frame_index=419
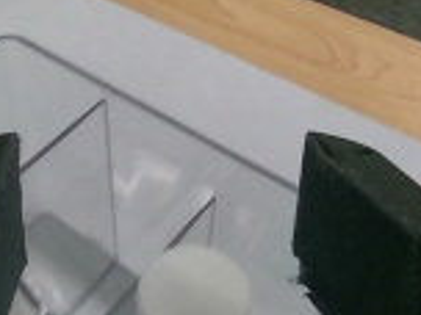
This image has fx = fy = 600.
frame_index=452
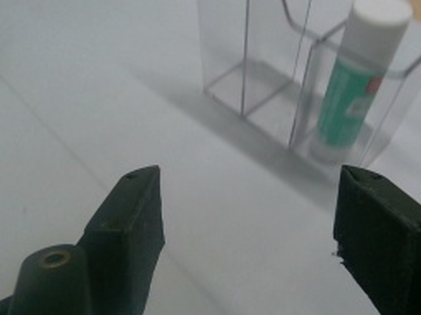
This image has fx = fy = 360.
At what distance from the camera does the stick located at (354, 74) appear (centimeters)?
16.5 cm.
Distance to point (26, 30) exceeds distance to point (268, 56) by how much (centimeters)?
12.5 cm.
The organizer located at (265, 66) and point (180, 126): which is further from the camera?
Point (180, 126).
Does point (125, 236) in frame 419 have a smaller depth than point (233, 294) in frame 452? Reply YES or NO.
NO.
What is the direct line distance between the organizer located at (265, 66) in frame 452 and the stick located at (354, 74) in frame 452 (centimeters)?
5.7 cm.
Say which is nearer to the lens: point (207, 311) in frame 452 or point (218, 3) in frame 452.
Point (207, 311) in frame 452.
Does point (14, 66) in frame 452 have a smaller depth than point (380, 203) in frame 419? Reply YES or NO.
NO.
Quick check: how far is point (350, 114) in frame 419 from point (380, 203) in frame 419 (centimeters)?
24.3 cm.
